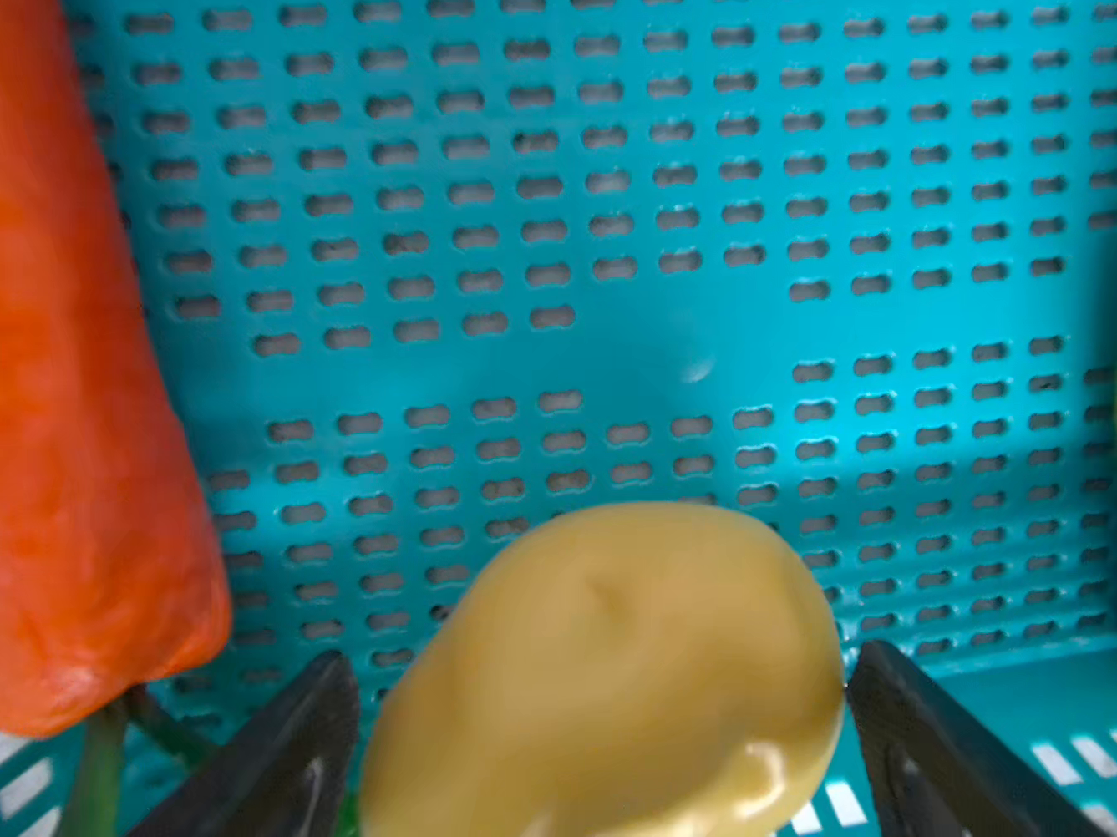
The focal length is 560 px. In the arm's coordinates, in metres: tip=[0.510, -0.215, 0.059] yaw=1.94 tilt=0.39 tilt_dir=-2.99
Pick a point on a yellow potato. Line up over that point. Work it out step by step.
Yellow potato: pixel (620, 696)
Where the gripper would land: (596, 688)
Error right in the picture ≈ 0.002 m
Error up in the picture ≈ 0.003 m
Picture right, in the arm's axes = (cos(yaw), sin(yaw)) = (cos(1.94), sin(1.94)) = (-0.361, 0.933)
Picture up, in the arm's axes = (-sin(yaw), cos(yaw)) = (-0.933, -0.361)
Move = error right * picture right + error up * picture up = 0.002 * (-0.361, 0.933) + 0.003 * (-0.933, -0.361) = (-0.004, 0.001) m
Target = tip + move = (0.510, -0.215) + (-0.004, 0.001) = (0.506, -0.214) m
Length of the move = sqrt((-0.004)^2 + 0.001^2) = 0.004 m
Already lined up (within 0.02 m)? 0.004 < 0.02, so yes
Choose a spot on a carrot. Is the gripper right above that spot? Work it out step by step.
Carrot: pixel (85, 577)
Where the gripper would land: (596, 688)
Error right in the picture ≈ -0.086 m
Error up in the picture ≈ 0.017 m
Picture right, in the arm's axes = (cos(yaw), sin(yaw)) = (cos(1.94), sin(1.94)) = (-0.361, 0.933)
Picture up, in the arm's axes = (-sin(yaw), cos(yaw)) = (-0.933, -0.361)
Move = error right * picture right + error up * picture up = -0.086 * (-0.361, 0.933) + 0.017 * (-0.933, -0.361) = (0.015, -0.086) m
Target = tip + move = (0.510, -0.215) + (0.015, -0.086) = (0.525, -0.301) m
Length of the move = sqrt(0.015^2 + (-0.086)^2) = 0.087 m
Lined up (within 0.02 m)? 0.087 >= 0.02, so no
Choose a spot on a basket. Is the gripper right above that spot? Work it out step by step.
Basket: pixel (642, 166)
Where the gripper would land: (596, 688)
Error right in the picture ≈ 0.014 m
Error up in the picture ≈ 0.089 m
Picture right, in the arm's axes = (cos(yaw), sin(yaw)) = (cos(1.94), sin(1.94)) = (-0.361, 0.933)
Picture up, in the arm's axes = (-sin(yaw), cos(yaw)) = (-0.933, -0.361)
Move = error right * picture right + error up * picture up = 0.014 * (-0.361, 0.933) + 0.089 * (-0.933, -0.361) = (-0.088, -0.019) m
Target = tip + move = (0.510, -0.215) + (-0.088, -0.019) = (0.422, -0.234) m
Length of the move = sqrt((-0.088)^2 + (-0.019)^2) = 0.090 m
Lined up (within 0.02 m)? 0.090 >= 0.02, so no
